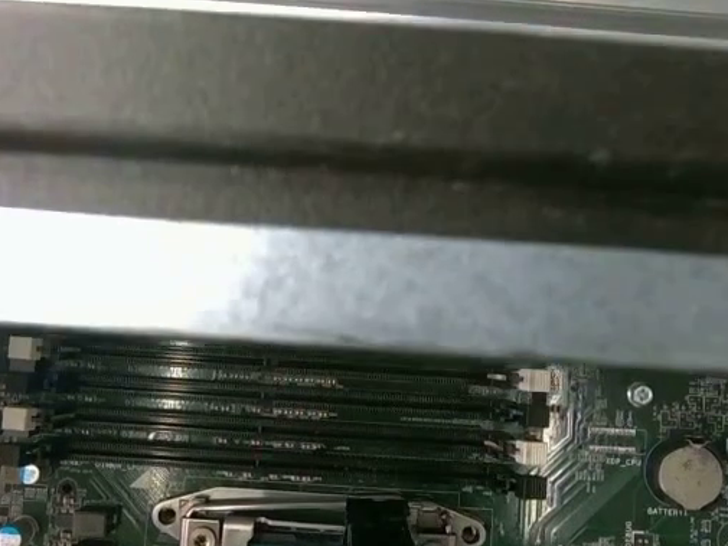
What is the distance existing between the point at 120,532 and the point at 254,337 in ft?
0.56

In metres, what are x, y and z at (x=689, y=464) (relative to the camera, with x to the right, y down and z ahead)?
(0.100, 0.059, 0.175)

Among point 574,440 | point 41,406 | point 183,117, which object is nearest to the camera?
point 183,117

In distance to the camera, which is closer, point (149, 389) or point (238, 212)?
point (238, 212)

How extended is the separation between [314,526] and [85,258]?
155mm

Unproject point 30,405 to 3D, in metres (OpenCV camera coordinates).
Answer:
(-0.096, 0.038, 0.157)

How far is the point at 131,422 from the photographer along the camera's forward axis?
0.17m

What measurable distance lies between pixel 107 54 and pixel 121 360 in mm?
160

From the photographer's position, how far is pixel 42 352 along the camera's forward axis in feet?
0.52

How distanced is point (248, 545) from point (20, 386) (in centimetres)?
8.0

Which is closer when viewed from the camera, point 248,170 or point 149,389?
point 248,170

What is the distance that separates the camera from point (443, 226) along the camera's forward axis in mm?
33

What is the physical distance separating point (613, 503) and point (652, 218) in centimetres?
17.4

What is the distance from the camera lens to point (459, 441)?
175 millimetres

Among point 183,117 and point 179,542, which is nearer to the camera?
point 183,117

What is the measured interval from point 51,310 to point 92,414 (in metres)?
0.16

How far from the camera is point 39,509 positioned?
167 millimetres

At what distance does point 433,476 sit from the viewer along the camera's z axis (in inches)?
6.86

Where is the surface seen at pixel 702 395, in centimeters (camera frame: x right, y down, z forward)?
(10.8, 3.9, 18.4)

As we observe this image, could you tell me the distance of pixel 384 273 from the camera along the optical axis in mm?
33

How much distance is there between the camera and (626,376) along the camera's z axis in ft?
0.60

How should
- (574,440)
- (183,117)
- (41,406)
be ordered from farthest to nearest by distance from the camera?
1. (574,440)
2. (41,406)
3. (183,117)

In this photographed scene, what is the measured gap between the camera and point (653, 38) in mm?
34
